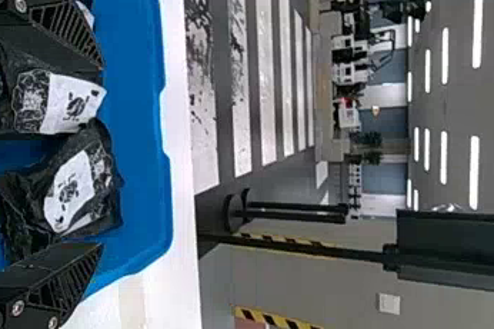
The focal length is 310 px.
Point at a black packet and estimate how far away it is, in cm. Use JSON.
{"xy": [54, 199], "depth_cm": 26.5}
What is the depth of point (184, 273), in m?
0.55
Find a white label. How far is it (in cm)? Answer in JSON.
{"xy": [72, 192], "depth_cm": 28.7}
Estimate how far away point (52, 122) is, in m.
0.28
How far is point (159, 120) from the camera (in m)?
0.38
